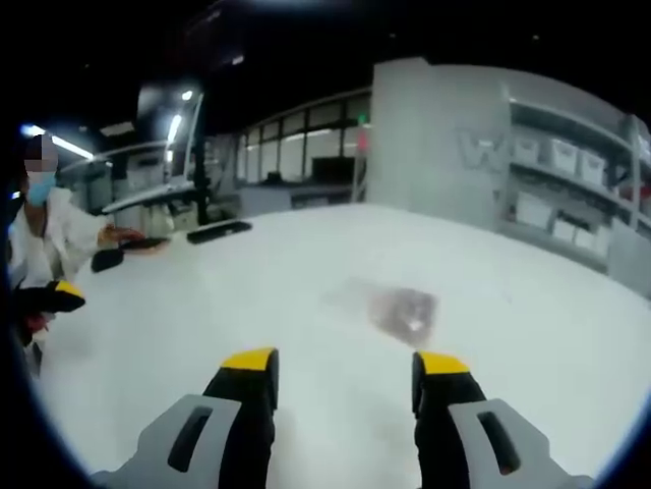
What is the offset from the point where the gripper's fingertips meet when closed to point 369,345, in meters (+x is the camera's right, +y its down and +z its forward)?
(0.016, 0.030, 0.057)

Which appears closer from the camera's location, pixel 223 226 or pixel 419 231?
pixel 223 226

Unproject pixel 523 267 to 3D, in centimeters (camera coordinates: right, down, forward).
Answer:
(44.8, 3.4, 38.5)

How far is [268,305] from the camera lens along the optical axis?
0.768ft

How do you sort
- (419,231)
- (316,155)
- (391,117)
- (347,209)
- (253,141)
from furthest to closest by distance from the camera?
(253,141)
(316,155)
(391,117)
(347,209)
(419,231)

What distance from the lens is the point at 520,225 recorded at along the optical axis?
5.036 ft

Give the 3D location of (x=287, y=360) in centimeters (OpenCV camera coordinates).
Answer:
(-4.4, 9.0, 16.3)

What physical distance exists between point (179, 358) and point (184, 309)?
0.081m

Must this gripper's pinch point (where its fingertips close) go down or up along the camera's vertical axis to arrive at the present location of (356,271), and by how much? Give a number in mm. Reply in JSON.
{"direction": "up", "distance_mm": 27}

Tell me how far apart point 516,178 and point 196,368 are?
2736 mm

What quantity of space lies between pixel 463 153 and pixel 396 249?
2.421 meters

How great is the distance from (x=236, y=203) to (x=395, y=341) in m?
2.914

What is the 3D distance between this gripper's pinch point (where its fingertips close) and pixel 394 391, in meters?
0.058

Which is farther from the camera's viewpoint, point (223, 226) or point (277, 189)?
point (277, 189)

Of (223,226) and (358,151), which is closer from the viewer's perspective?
(223,226)

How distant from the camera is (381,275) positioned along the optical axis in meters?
0.323

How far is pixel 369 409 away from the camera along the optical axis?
0.400 feet

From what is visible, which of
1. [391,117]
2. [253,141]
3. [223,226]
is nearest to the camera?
[223,226]

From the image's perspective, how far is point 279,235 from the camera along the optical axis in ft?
1.575

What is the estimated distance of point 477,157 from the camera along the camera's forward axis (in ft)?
6.497

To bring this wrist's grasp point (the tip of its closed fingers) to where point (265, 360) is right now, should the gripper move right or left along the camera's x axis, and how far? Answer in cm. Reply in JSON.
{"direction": "left", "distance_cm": 4.7}

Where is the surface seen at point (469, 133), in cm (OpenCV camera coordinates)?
(154.2, -142.3, 194.2)

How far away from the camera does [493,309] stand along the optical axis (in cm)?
23.6

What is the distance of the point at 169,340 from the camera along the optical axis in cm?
15.1

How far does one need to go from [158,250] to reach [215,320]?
0.324 meters

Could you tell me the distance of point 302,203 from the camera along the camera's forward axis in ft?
7.154

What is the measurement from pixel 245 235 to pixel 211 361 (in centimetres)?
36.9
